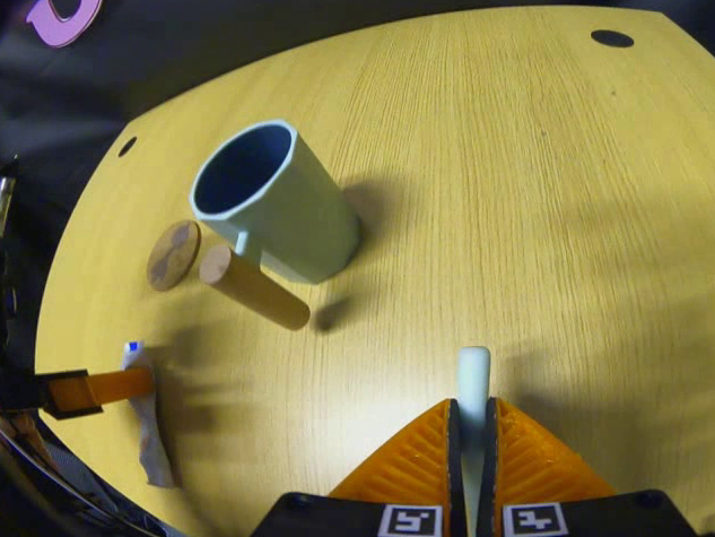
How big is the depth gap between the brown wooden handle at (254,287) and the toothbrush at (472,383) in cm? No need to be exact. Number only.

5

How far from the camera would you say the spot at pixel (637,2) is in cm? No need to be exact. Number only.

29

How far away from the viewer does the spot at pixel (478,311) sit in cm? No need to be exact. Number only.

21

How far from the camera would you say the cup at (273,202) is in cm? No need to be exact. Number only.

19

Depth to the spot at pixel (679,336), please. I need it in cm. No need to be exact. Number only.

15

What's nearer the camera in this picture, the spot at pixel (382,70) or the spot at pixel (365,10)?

spot at pixel (382,70)

